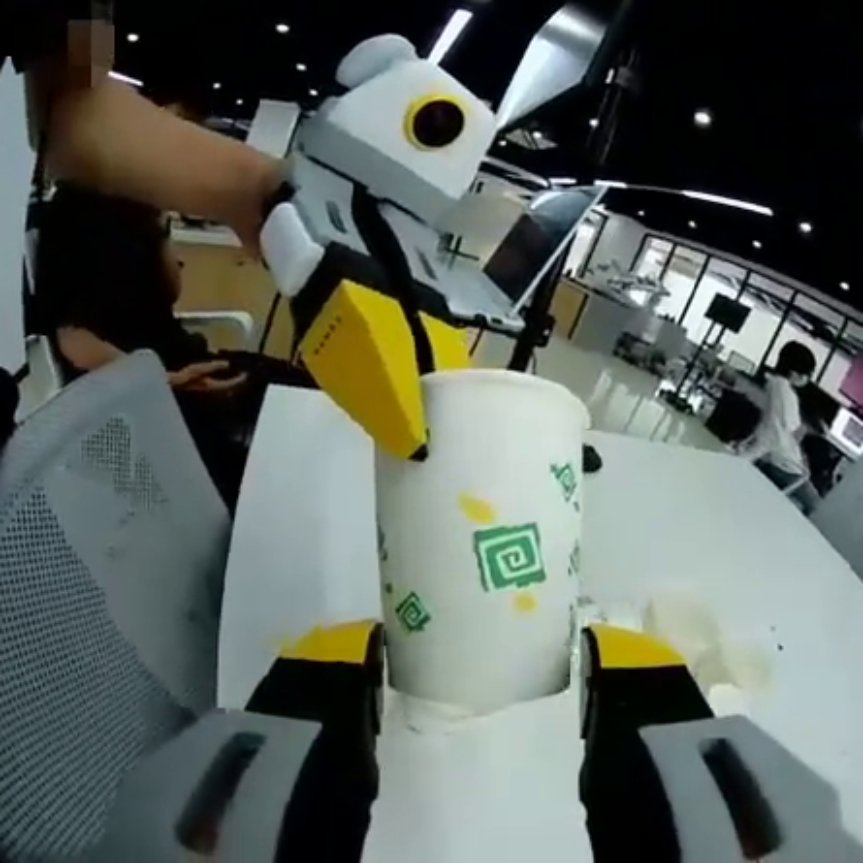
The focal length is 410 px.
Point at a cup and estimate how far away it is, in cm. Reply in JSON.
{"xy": [479, 522], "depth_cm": 9.7}
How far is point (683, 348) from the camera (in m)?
4.83
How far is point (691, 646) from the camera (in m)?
0.25
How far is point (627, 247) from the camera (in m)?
5.27
